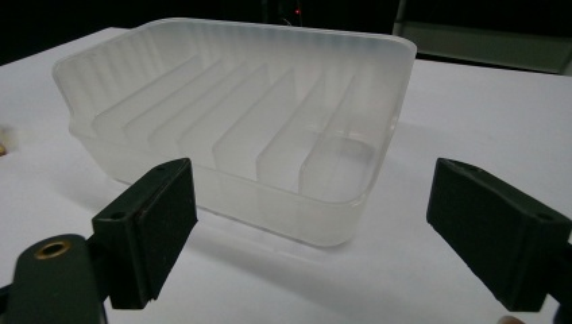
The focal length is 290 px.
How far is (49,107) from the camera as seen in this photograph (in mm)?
349

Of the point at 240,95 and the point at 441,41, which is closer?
the point at 240,95

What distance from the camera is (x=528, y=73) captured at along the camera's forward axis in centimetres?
37.2

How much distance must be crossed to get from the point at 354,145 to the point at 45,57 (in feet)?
1.746

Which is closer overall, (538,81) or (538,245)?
(538,245)

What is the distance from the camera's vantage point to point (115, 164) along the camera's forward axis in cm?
21.8

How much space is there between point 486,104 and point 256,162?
0.289 m

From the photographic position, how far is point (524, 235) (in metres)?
0.065

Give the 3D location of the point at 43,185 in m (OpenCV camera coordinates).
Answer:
(-0.202, 0.020, 0.244)

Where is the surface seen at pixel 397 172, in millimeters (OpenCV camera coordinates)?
(91, 8, 240)

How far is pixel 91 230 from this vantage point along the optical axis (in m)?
0.206

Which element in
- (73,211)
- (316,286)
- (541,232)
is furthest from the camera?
(73,211)

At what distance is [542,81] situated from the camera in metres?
0.353

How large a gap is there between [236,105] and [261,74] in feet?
0.153

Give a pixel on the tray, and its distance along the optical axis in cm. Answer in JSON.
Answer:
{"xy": [270, 203], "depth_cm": 16.9}

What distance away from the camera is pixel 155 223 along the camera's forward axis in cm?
7.2

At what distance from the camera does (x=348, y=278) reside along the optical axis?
0.565 feet

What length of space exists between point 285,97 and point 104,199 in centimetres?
16.5
